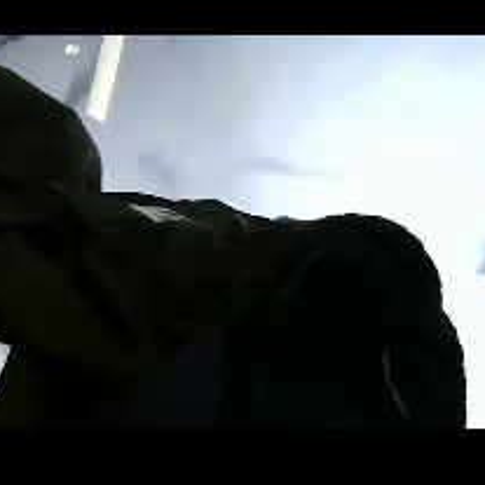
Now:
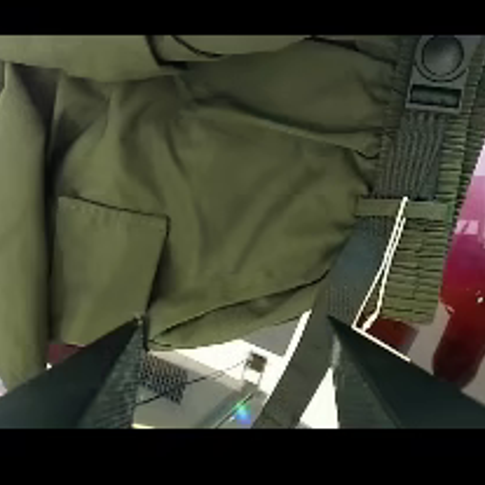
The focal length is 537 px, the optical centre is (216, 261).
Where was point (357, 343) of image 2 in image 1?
on the gripper
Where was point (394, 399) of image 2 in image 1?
on the gripper
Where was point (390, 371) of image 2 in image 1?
on the gripper
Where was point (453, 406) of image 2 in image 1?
on the gripper
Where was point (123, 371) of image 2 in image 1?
on the gripper
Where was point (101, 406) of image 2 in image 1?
on the gripper
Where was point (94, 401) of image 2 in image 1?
on the gripper
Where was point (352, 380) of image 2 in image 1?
on the gripper
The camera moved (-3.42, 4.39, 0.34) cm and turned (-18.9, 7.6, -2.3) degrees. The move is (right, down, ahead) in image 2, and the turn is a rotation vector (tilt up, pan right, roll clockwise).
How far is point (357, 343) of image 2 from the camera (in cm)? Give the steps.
Match in image 1: it moves with the camera, so can't triangulate
Depth by eye ≈ 14.2 cm
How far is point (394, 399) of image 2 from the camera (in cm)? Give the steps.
Match in image 1: it moves with the camera, so can't triangulate
Depth by eye ≈ 11.3 cm
